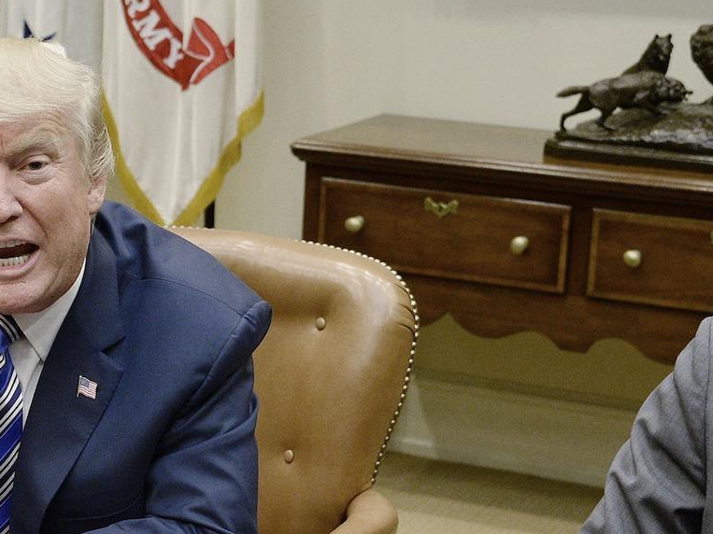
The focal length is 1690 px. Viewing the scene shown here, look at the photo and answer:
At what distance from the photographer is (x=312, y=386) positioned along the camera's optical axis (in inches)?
96.6

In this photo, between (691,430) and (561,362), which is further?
(561,362)

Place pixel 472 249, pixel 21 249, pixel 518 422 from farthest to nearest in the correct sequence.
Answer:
pixel 518 422 → pixel 472 249 → pixel 21 249

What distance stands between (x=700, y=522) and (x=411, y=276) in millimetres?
2263

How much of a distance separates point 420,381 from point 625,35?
3.74 ft

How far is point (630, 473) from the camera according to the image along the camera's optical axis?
1971 mm

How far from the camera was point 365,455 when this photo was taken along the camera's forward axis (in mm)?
2430

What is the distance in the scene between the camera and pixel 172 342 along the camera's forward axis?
1.96 meters

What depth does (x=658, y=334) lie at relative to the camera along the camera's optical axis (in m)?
4.06

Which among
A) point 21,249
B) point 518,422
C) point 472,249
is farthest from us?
point 518,422

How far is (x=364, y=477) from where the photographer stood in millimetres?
2445

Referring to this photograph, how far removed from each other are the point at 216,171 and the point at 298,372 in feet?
7.23

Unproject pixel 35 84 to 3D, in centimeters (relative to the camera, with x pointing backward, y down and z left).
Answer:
(-193, -21, 37)

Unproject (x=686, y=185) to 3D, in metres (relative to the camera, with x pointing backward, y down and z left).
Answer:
(-3.90, -0.18, -0.74)

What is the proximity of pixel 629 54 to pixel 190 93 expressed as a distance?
3.80 feet

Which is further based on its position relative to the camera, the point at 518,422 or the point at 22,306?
the point at 518,422

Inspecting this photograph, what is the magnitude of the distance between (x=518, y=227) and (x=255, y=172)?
3.75 ft

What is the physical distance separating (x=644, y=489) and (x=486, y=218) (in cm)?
217

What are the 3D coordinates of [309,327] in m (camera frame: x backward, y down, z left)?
(-2.48, 0.09, 0.07)

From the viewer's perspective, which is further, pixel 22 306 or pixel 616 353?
pixel 616 353

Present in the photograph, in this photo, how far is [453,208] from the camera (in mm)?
4110

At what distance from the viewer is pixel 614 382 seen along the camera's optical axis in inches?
187

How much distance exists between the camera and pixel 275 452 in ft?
8.09
